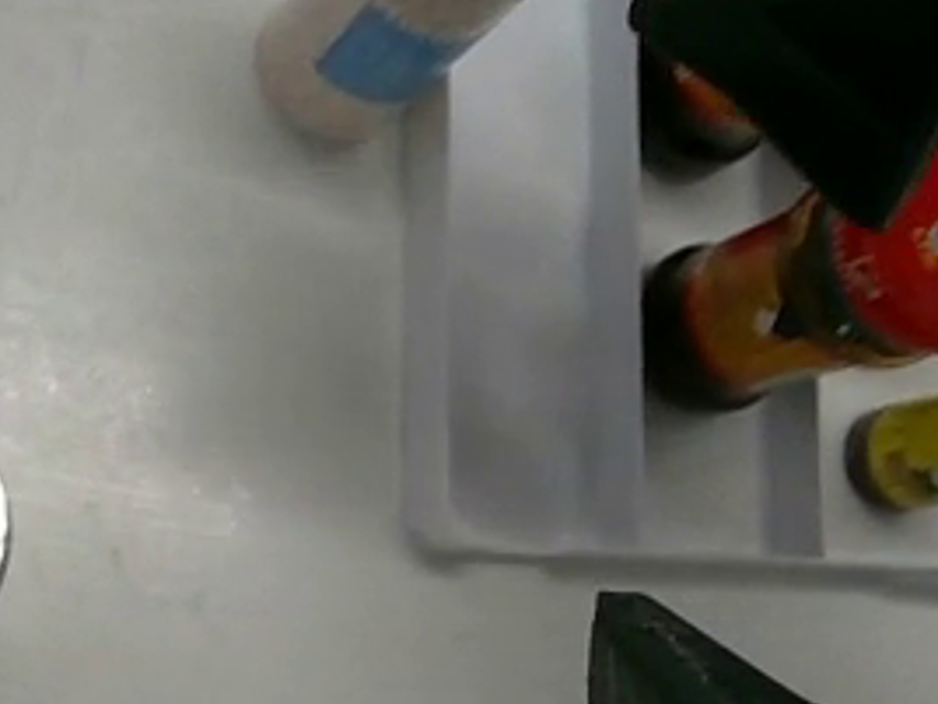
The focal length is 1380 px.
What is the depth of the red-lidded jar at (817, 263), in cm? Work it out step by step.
True size: about 5.4 cm
Opposite edges: (802, 201), (843, 364)
Size in the image = sqrt((843 - 802)^2 + (364 - 201)^2) = 168 px
Depth = focal length * true size / size in the image = 1380 * 5.4 / 168 = 44.4 cm
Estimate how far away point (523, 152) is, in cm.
53.6
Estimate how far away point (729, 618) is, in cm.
54.1
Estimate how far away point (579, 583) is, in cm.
52.2
